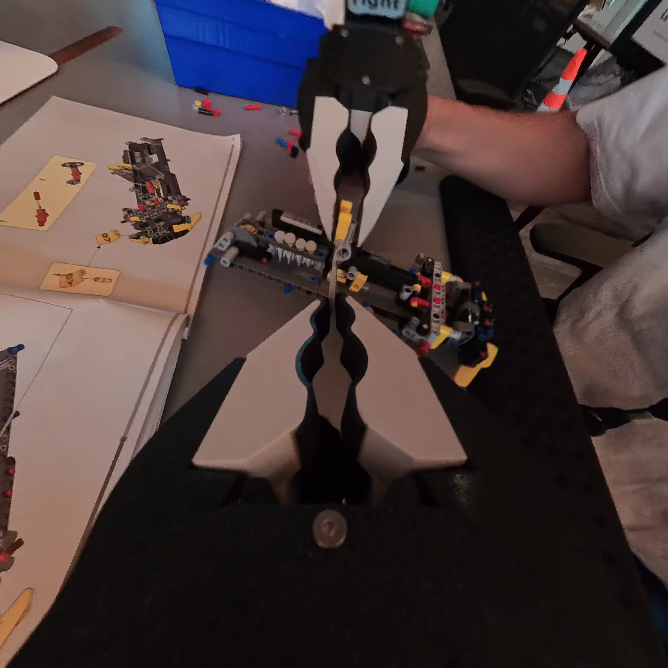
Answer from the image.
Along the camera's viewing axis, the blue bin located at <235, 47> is 35 centimetres out.
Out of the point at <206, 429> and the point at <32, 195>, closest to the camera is the point at <206, 429>.
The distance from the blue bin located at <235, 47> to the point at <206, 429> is 48 centimetres.
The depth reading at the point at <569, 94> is 264 centimetres.
